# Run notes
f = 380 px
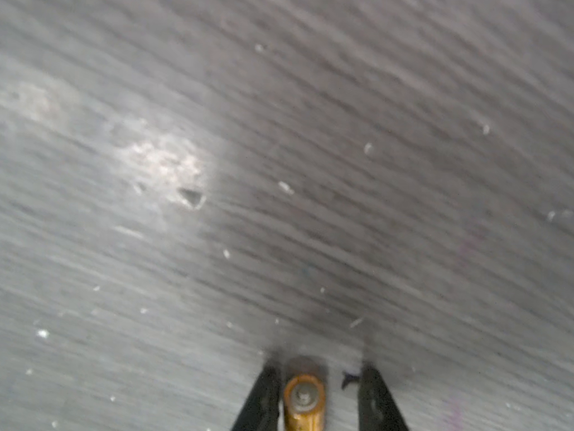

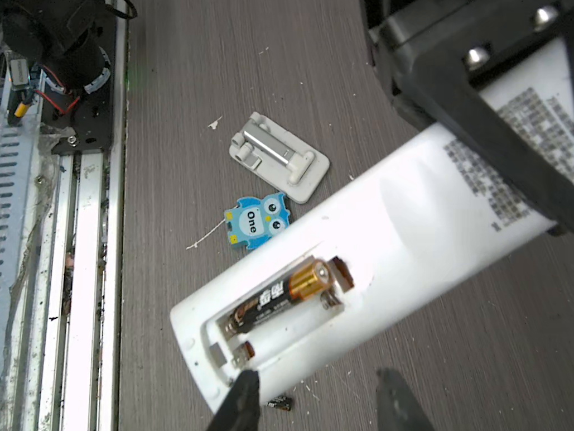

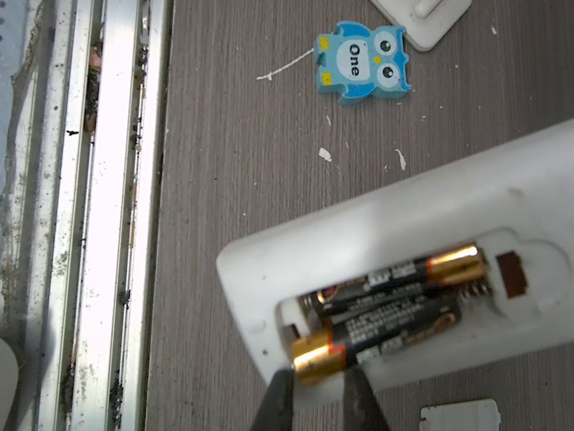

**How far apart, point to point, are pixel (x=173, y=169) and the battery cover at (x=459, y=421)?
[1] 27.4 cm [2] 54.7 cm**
[1] 27.4 cm

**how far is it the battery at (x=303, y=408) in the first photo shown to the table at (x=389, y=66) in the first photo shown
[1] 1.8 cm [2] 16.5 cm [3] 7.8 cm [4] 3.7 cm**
[3] 7.8 cm

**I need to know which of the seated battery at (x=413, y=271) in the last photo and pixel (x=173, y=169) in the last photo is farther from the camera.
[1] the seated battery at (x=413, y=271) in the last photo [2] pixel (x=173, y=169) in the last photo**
[2] pixel (x=173, y=169) in the last photo

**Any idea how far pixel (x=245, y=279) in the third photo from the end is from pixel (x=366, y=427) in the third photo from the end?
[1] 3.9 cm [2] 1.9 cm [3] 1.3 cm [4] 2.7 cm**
[1] 3.9 cm

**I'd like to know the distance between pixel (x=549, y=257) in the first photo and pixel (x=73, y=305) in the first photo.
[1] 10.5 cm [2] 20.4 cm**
[1] 10.5 cm

